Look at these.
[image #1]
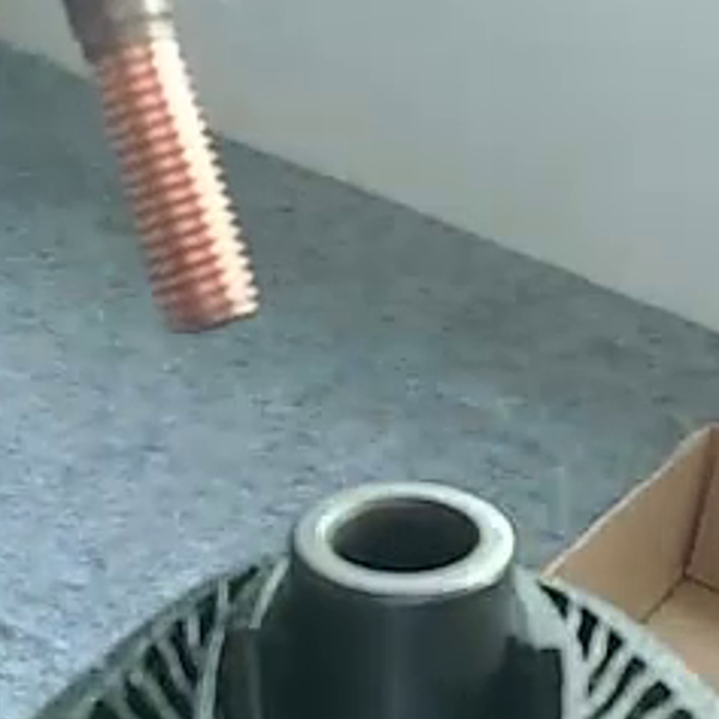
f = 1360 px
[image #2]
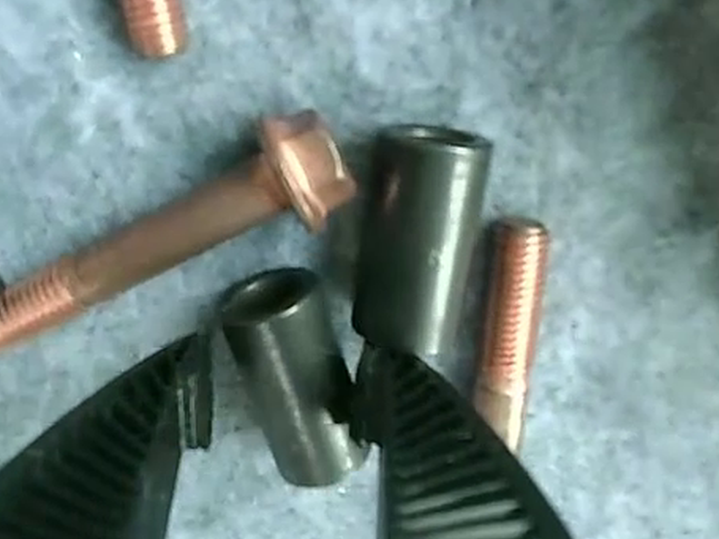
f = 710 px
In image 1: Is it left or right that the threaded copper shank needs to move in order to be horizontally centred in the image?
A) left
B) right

B

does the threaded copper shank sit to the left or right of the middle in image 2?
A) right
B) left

A

